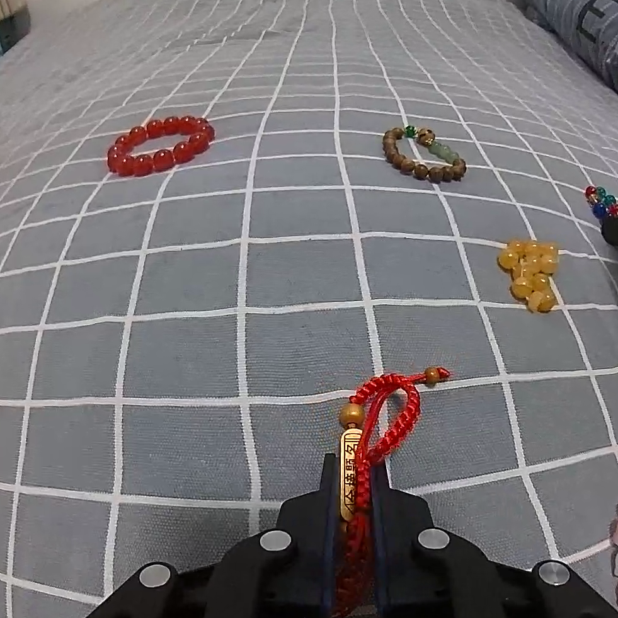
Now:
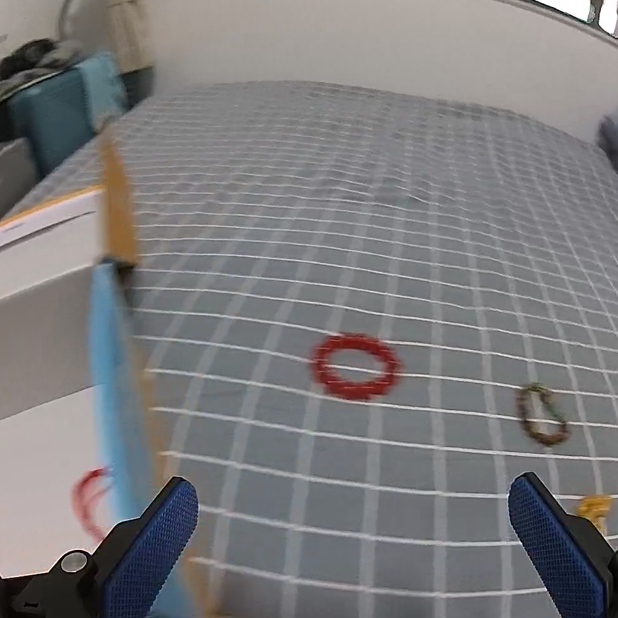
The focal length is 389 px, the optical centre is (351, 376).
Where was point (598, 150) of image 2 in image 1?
[509, 4]
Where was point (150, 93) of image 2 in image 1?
[26, 32]
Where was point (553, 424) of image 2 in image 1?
[440, 163]
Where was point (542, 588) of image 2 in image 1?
[456, 378]
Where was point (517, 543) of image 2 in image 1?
[391, 302]
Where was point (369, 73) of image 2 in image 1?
out of view
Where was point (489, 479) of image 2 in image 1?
[332, 218]
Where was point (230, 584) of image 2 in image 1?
out of view
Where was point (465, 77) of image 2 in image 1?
out of view
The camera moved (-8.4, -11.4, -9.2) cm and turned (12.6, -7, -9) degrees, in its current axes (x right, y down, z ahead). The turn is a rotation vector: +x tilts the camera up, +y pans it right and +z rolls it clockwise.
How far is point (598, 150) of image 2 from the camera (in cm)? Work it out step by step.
Same point in image 1: (509, 4)
Lens distortion: too large to triangulate
Depth ≈ 85.3 cm
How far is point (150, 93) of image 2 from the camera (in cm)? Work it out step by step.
Same point in image 1: (26, 32)
Lens distortion: too large to triangulate
Depth ≈ 90.5 cm
